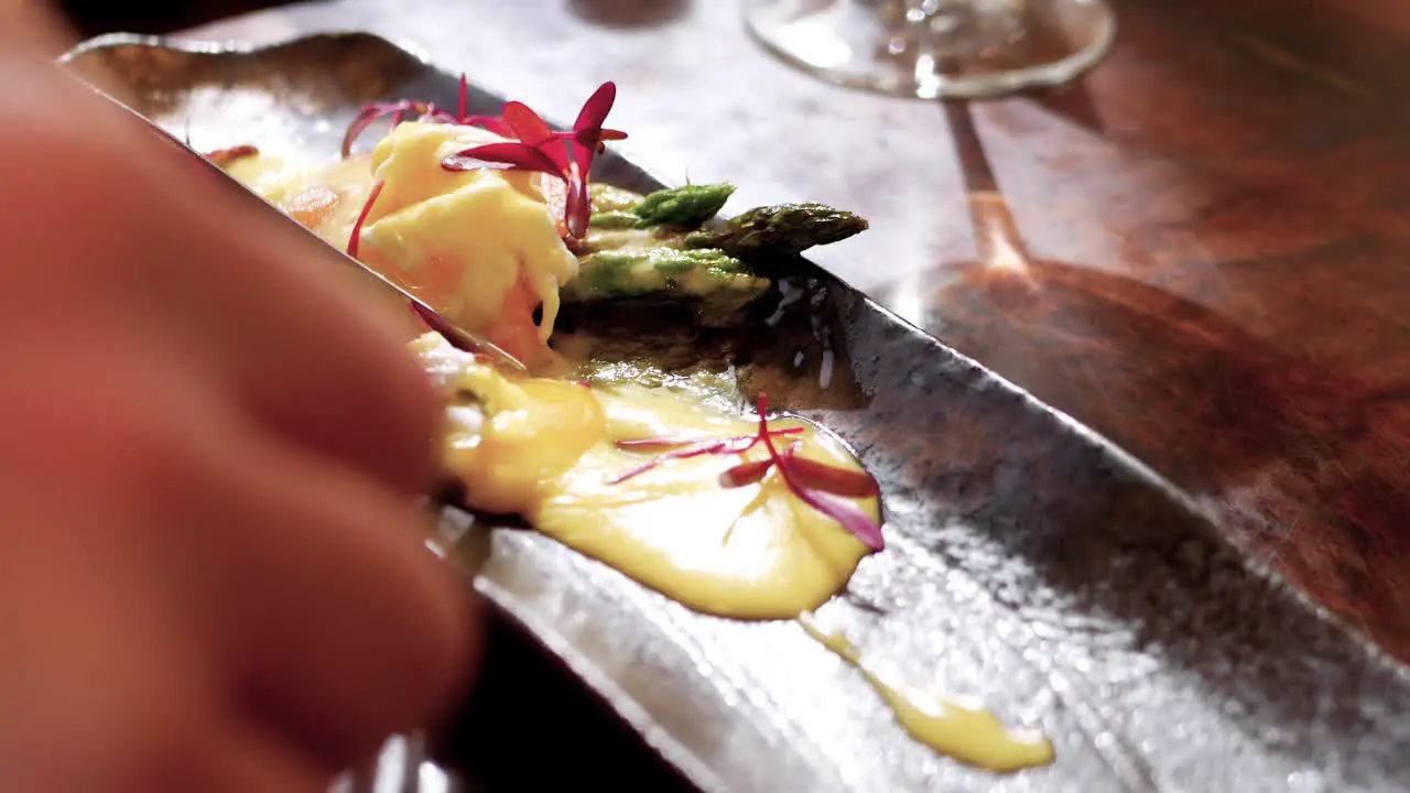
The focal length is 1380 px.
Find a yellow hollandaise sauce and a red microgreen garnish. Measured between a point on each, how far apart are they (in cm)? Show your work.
Yellow hollandaise sauce: pixel (654, 504), depth ≈ 23.6 cm
Red microgreen garnish: pixel (523, 149), depth ≈ 28.5 cm
Gap in the image plane ≈ 7.6 cm
Depth gap = 28.5 − 23.6 = 4.9 cm
Straight-line distance = √(gap in the image plane² + depth gap²) = √(7.6² + 4.9²) = 9.0 cm
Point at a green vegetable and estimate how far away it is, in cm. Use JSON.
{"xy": [661, 274], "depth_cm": 27.7}
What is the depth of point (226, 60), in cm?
36.2
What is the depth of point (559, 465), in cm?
24.0
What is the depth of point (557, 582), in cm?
21.9
